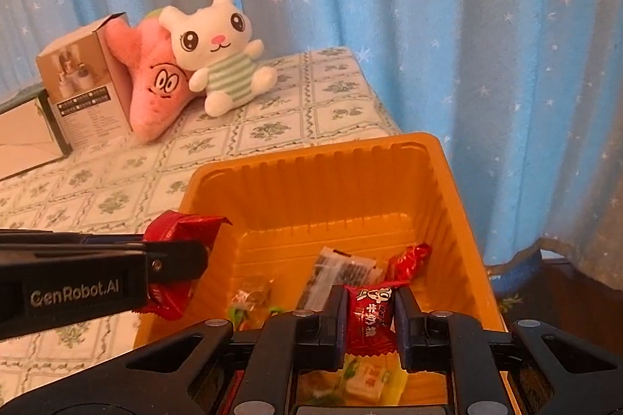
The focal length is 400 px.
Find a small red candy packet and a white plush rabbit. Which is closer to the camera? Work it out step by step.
Small red candy packet: pixel (368, 320), depth ~ 12.9 cm
White plush rabbit: pixel (219, 51), depth ~ 50.3 cm
Depths: 12.9 < 50.3
Closer: small red candy packet
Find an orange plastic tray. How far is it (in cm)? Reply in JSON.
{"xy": [317, 163], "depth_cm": 33.8}
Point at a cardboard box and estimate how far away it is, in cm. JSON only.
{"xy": [84, 88], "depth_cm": 49.9}
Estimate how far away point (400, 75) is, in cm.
81.0
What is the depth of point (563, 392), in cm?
5.8
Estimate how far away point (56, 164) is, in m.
0.529
